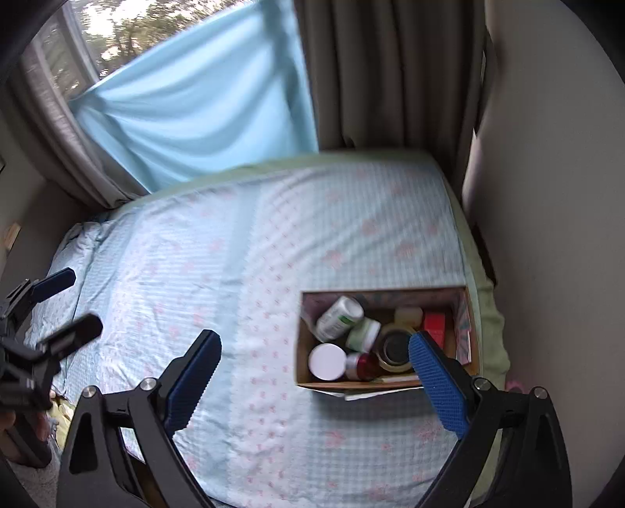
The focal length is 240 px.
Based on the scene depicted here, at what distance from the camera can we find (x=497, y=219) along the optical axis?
22.50 inches

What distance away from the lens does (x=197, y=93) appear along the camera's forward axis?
695 millimetres

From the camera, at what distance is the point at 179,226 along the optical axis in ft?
2.39

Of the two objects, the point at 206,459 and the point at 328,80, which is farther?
the point at 328,80

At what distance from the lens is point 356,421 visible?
1.263 feet

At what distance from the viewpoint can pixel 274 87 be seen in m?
0.71

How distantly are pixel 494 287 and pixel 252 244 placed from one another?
75.3 centimetres

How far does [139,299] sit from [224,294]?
342 mm

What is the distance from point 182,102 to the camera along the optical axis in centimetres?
72.3

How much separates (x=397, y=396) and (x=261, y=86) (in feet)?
3.41

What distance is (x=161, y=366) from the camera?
505mm

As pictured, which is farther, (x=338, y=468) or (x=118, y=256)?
(x=118, y=256)

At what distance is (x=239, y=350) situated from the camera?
50.0 centimetres

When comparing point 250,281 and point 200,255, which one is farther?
point 200,255

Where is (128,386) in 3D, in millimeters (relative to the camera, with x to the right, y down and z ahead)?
(-547, 353, 485)

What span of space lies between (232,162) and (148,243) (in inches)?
21.52

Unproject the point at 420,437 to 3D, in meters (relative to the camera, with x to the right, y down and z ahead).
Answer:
(0.201, 0.323, 0.338)

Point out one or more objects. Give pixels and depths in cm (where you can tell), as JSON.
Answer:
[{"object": "small cream case", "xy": [408, 315], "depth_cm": 43.8}, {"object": "red carton", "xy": [434, 326], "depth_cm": 40.3}, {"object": "white bottle", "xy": [338, 317], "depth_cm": 40.6}, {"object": "bed", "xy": [234, 254], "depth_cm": 62.5}, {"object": "beige wall", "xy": [547, 195]}, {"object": "cardboard box", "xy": [471, 332], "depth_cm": 34.0}]
